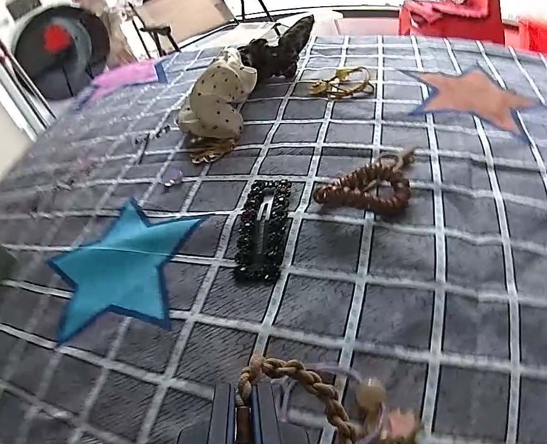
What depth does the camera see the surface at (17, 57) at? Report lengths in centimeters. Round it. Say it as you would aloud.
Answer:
One hundred thirty centimetres.
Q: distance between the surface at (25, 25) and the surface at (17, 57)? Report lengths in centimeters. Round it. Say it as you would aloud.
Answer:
Sixteen centimetres.
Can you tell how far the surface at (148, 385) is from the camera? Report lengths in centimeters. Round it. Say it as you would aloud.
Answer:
Eighteen centimetres.
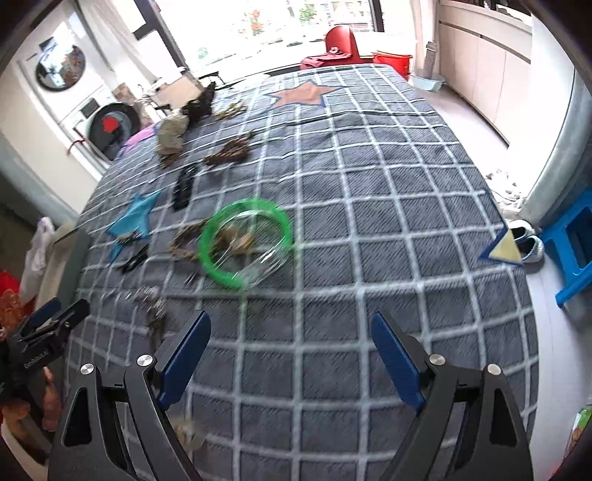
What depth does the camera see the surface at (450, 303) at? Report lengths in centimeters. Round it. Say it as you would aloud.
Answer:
Thirteen centimetres.
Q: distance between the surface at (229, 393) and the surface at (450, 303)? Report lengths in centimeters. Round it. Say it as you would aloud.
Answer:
Seventeen centimetres.
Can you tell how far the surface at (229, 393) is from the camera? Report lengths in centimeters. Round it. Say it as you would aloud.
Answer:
Fourteen centimetres.
